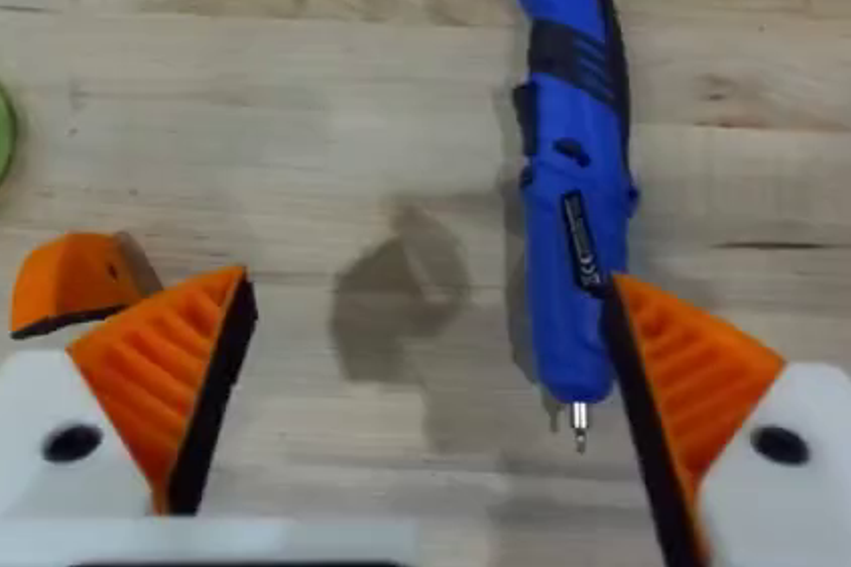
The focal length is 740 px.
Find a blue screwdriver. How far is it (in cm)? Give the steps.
Pixel: (569, 182)
Endpoints: (520, 210), (635, 204)
Size in the image = √((635 − 520)² + (210 − 204)²) = 115 px
True size ≈ 5.3 cm
Distance from the camera = focal length × true size ÷ size in the image = 740 × 5.3 ÷ 115 = 34.1 cm
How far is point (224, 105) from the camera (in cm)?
38.3
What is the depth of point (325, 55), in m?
0.382
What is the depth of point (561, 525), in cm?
37.5
